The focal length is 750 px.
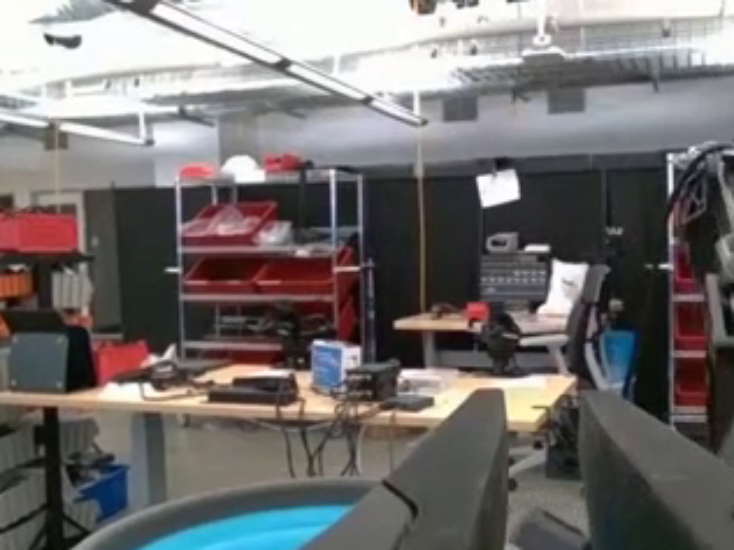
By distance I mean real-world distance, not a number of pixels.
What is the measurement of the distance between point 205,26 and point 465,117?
1.787m

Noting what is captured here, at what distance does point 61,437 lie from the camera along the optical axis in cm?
293.3

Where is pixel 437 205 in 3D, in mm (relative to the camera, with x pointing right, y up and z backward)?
(449, 429, -4653)

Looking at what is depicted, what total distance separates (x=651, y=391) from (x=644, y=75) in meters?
1.997

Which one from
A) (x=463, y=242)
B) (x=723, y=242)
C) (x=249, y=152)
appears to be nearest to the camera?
(x=723, y=242)

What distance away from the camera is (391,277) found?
185.29 inches

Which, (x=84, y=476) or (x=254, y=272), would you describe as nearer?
(x=84, y=476)

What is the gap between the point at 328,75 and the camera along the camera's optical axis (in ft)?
15.213

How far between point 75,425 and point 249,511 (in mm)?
2826

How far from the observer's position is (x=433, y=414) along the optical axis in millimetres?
1993

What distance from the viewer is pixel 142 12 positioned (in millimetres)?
3809

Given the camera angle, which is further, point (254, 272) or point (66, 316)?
point (254, 272)

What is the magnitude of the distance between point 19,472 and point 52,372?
0.530 m

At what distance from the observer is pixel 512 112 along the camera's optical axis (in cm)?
489.8

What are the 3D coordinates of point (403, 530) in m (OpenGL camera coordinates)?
(0.003, -0.022, -0.065)

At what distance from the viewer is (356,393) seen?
217.8 cm

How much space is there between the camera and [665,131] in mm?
4617

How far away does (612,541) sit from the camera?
3.36 inches

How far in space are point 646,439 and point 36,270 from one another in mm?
2991

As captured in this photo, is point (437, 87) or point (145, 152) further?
point (145, 152)

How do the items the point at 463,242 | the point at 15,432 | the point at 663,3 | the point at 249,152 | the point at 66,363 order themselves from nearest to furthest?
the point at 66,363, the point at 15,432, the point at 663,3, the point at 463,242, the point at 249,152

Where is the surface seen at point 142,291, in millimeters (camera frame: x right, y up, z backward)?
(-1412, -109, -5081)

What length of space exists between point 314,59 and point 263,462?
2391mm
